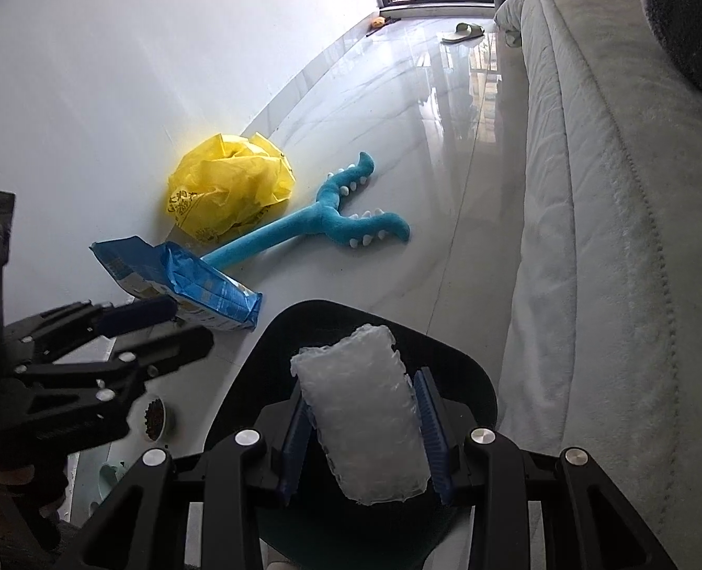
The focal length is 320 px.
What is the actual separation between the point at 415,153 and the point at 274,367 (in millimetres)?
663

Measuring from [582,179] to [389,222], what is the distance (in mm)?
491

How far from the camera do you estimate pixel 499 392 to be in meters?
0.215

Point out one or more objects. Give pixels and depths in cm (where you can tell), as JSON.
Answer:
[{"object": "small bowl", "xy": [154, 419], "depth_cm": 61.1}, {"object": "clear bubble-wrap cushion", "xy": [363, 422]}, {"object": "dark teal bin", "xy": [450, 359], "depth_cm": 23.4}]

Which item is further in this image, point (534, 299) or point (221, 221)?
point (221, 221)

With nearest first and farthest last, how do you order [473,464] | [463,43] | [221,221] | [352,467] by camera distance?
[473,464], [352,467], [221,221], [463,43]

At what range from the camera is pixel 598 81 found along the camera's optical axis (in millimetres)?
149

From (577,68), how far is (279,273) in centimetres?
65.4

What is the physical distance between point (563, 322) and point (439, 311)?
0.413 m

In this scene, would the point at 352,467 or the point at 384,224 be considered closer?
the point at 352,467

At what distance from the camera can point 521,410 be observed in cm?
14.7

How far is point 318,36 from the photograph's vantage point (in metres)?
1.093

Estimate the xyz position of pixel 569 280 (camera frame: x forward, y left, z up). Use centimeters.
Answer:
(14.7, -11.9, 0.3)

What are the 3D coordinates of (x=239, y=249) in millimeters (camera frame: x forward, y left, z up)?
(699, 254, 81)

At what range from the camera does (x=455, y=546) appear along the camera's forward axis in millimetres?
149

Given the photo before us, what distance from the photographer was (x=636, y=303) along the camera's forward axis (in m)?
0.084

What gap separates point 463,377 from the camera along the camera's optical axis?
0.747ft

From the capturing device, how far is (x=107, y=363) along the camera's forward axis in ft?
0.340
